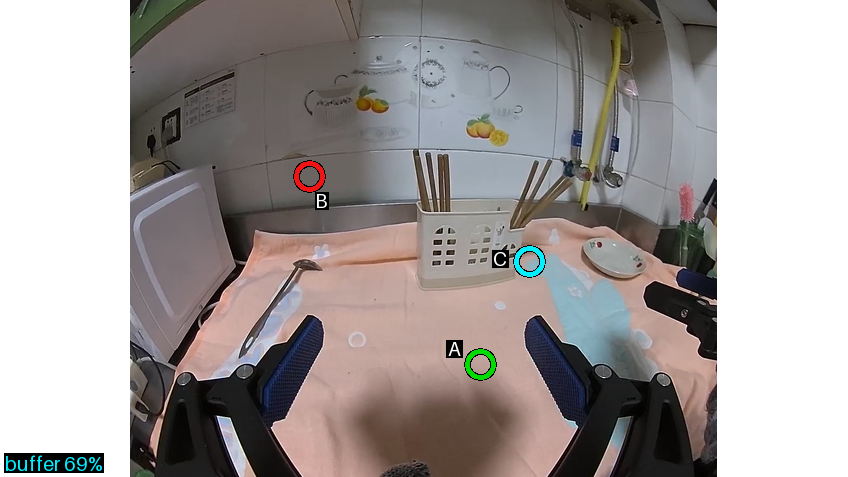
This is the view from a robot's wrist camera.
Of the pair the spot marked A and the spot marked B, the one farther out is the spot marked B.
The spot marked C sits 527 mm from the camera.
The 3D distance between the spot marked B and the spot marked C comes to 510 mm.
